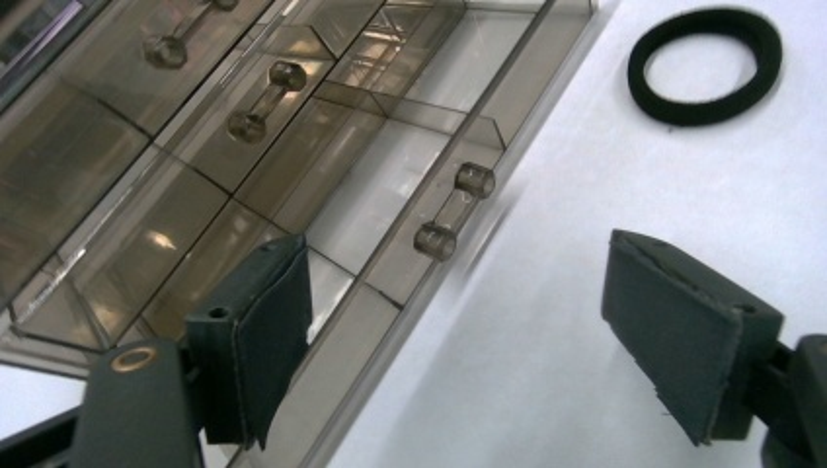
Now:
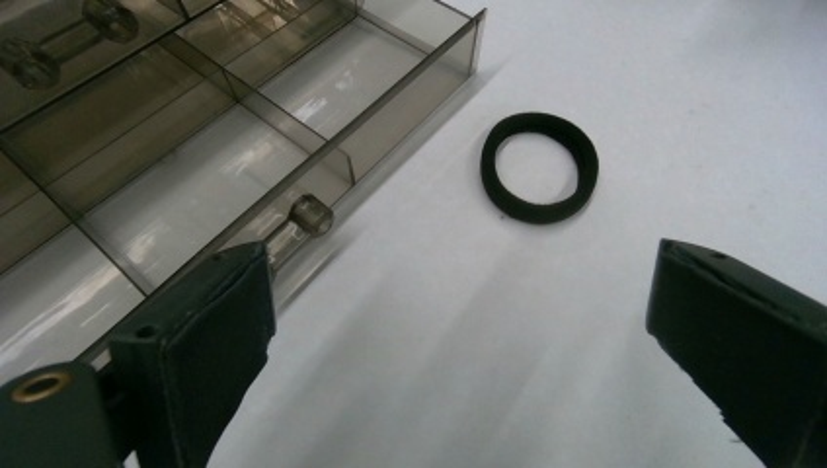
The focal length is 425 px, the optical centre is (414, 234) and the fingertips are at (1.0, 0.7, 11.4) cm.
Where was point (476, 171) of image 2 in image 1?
[627, 97]
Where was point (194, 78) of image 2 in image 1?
[347, 112]
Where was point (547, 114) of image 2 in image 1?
[693, 11]
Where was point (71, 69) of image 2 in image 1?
[272, 121]
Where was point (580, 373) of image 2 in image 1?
out of view
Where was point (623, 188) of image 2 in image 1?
[822, 50]
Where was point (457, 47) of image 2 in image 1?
out of view
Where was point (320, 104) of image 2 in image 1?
[454, 94]
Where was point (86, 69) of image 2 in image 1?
[281, 119]
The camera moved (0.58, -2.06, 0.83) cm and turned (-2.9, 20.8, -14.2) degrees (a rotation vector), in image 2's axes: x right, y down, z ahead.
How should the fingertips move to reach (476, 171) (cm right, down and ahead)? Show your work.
Same point in image 1: (627, 97)
Lens distortion: small
Corrected for the turn = (627, 97) rotated by (2.9, -20.8, 14.2) degrees = (486, 123)
Shift in y = 123 - 171 = -48 px
Pixels from centre = 123 - 234 = -111 px
Depth = (focal length · move down - pixels from centre · move ahead) / shift = (425 · (-2.06) - (-111) · 0.83) / (-48) = (-875.5 - (-92.13)) / (-48) = -783.37 / (-48) = 16.3 cm
Right of the camera = (x - centre x) · depth / focal length = (476 - 414) · 16.3 / 425 = 2.4 cm
Down from the camera = (y - centre y) · depth / focal length = (171 - 234) · 16.3 / 425 = -2.4 cm
Offset = (right, down, depth) - fingertips = (2.4, -2.4, 16.3) - (1.0, 0.7, 11.4) = (1.4, -3.1, 4.9) cm
Between the fingers? no
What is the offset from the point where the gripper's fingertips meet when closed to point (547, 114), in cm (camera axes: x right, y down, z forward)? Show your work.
Same point in image 1: (693, 11)
Lens distortion: small
Corrected for the turn = (693, 11) rotated by (2.9, -20.8, 14.2) degrees = (552, 70)
Shift in y = 70 - 114 = -44 px
Pixels from centre = 70 - 234 = -164 px
Depth = (focal length · move down - pixels from centre · move ahead) / shift = (425 · (-2.06) - (-164) · 0.83) / (-44) = (-875.5 - (-136.12)) / (-44) = -739.38 / (-44) = 16.8 cm
Right of the camera = (x - centre x) · depth / focal length = (547 - 414) · 16.8 / 425 = 5.3 cm
Down from the camera = (y - centre y) · depth / focal length = (114 - 234) · 16.8 / 425 = -4.7 cm
Offset = (right, down, depth) - fingertips = (5.3, -4.7, 16.8) - (1.0, 0.7, 11.4) = (4.3, -5.4, 5.4) cm
Between the fingers? no
